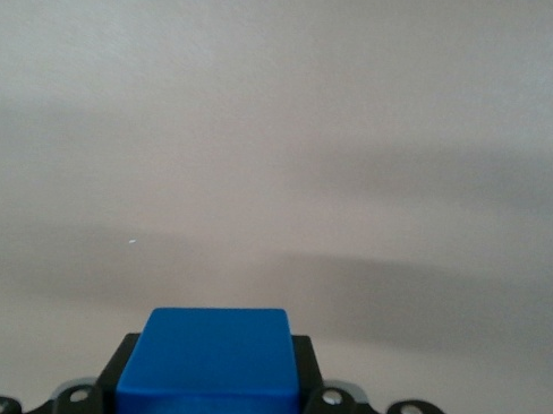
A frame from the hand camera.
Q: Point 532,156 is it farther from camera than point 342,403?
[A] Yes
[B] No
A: A
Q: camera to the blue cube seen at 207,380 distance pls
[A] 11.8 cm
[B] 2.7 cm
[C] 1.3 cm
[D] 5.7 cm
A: A
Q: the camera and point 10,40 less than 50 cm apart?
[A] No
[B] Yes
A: B
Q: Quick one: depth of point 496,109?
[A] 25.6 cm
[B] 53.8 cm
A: A
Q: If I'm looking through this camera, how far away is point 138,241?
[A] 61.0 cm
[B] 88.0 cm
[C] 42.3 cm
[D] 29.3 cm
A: D
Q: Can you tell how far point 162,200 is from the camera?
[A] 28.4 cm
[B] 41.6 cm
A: A
